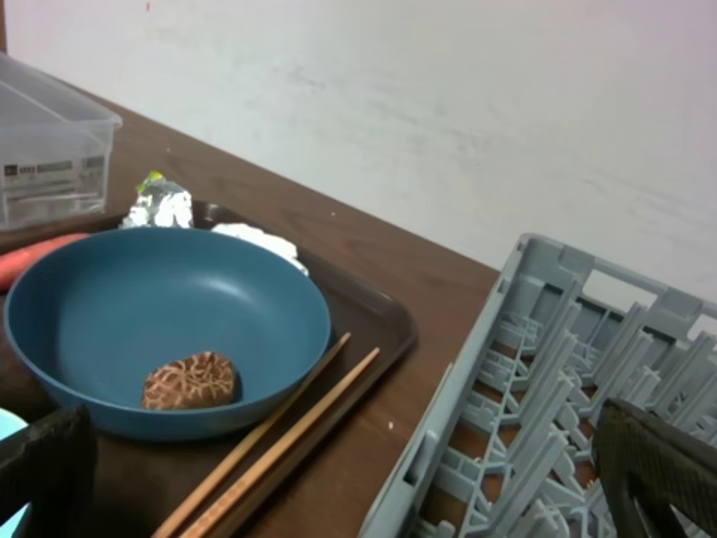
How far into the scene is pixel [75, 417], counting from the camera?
The camera is 82 millimetres from pixel [75, 417].
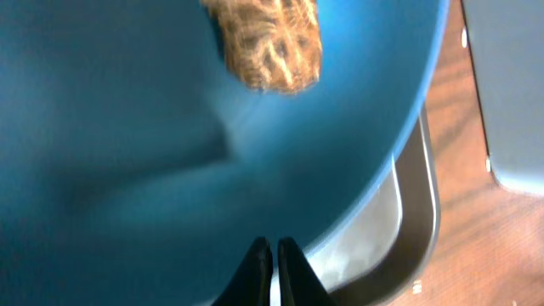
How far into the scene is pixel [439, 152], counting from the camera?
The camera is 167 millimetres from pixel [439, 152].
